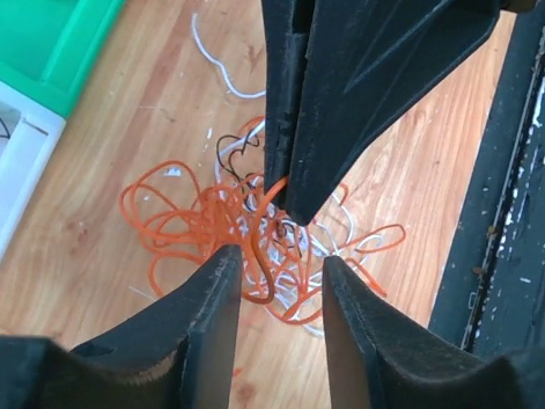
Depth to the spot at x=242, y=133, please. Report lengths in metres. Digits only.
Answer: 0.40
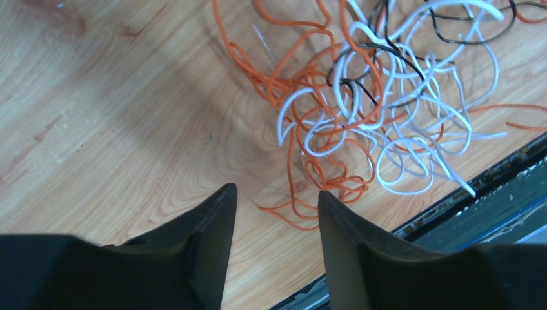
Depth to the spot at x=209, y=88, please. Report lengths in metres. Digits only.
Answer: 0.15
